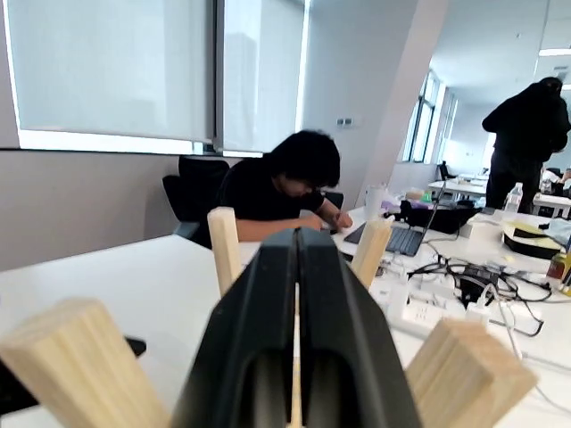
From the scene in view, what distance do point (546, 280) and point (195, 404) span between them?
1045 mm

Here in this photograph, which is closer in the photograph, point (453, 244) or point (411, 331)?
point (411, 331)

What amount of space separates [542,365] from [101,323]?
608mm

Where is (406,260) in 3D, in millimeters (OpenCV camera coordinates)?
(353, 106, 830)

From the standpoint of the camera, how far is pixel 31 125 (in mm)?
1305

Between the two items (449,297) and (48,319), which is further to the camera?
(449,297)

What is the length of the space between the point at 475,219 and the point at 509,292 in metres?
0.651

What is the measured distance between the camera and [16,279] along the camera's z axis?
0.546 metres

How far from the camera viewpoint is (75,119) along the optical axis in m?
1.437

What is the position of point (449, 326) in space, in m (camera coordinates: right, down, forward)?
(0.048, 0.030, 0.082)

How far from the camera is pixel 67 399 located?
0.067 m

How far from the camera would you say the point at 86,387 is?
0.069m

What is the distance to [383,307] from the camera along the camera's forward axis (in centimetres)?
52.5

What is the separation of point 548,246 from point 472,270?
50.1 centimetres

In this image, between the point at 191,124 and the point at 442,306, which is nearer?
the point at 442,306

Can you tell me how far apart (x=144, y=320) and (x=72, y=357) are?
1.497 feet

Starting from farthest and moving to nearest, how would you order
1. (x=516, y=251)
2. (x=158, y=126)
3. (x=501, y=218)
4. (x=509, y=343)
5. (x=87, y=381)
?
(x=158, y=126)
(x=501, y=218)
(x=516, y=251)
(x=509, y=343)
(x=87, y=381)

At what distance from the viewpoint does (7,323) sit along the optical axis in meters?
0.421

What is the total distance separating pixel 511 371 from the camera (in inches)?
2.63

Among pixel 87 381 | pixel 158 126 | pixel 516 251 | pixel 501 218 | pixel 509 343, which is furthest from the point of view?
pixel 158 126

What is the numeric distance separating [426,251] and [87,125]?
1795mm

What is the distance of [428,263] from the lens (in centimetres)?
82.4

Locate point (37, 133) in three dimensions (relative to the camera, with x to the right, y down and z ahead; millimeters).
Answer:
(-1259, -462, 1337)
